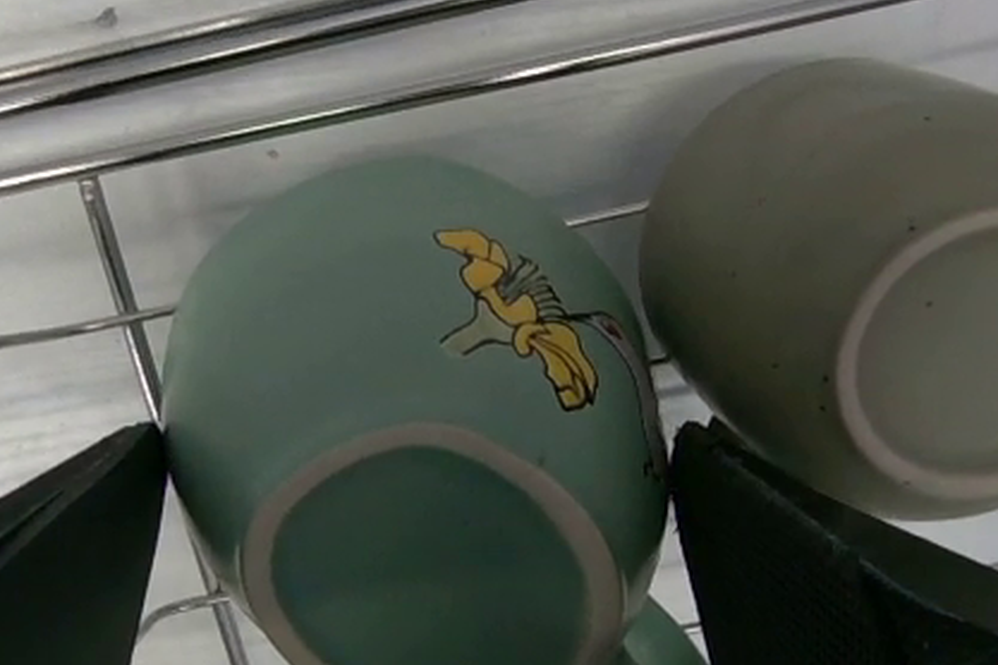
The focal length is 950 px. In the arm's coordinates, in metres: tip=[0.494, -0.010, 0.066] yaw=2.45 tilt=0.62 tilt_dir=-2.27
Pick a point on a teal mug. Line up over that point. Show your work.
Teal mug: at (410, 405)
Spot straight below the gripper: (412, 424)
Offset right in the picture ≈ 0.000 m
Offset up in the picture ≈ 0.017 m
Picture right, in the arm's axes = (cos(yaw), sin(yaw)) = (cos(2.45), sin(2.45)) = (-0.770, 0.638)
Picture up, in the arm's axes = (-sin(yaw), cos(yaw)) = (-0.638, -0.770)
Move = offset right × picture right + offset up × picture up = 0.000 × (-0.770, 0.638) + 0.017 × (-0.638, -0.770) = (-0.011, -0.013) m
Target = tip + move = (0.494, -0.010) + (-0.011, -0.013) = (0.483, -0.023) m
Length of the move = √((-0.011)² + (-0.013)²) = 0.017 m
Lined up before moving (within 0.02 m)? 0.017 < 0.02, so yes
